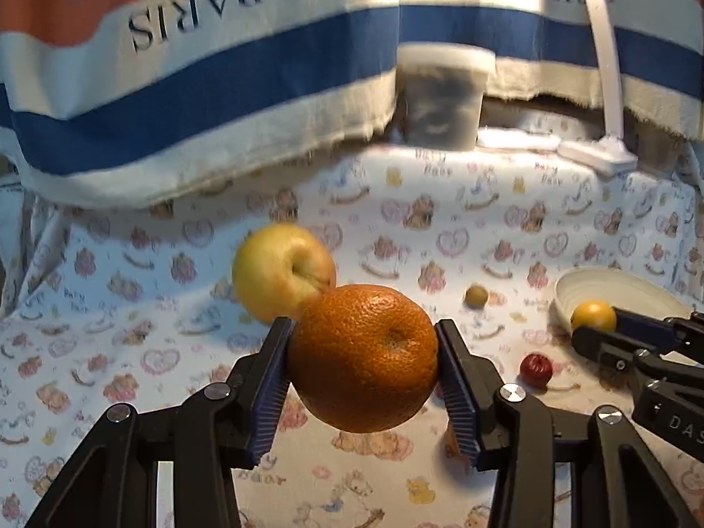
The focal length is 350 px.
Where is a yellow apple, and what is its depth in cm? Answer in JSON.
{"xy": [283, 268], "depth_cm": 26.8}
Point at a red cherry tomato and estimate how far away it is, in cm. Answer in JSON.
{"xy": [536, 367], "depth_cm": 22.6}
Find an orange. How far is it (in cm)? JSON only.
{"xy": [364, 347], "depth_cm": 9.1}
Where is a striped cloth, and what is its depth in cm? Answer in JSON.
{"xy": [152, 32], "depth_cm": 21.5}
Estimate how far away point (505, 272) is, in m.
0.369
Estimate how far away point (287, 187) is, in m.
0.322
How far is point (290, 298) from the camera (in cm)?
26.4
